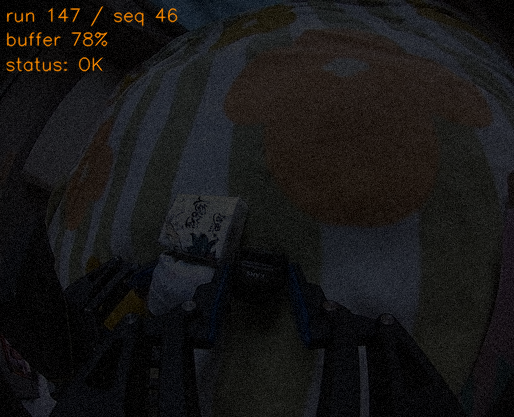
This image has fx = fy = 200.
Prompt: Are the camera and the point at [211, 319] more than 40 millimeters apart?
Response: yes

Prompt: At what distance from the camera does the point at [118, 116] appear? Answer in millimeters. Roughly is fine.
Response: 329 millimeters

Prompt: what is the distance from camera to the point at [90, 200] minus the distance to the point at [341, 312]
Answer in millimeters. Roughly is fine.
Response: 241 millimeters

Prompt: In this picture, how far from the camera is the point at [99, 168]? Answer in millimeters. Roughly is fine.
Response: 316 millimeters

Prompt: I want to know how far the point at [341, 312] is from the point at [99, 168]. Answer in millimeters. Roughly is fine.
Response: 473 millimeters

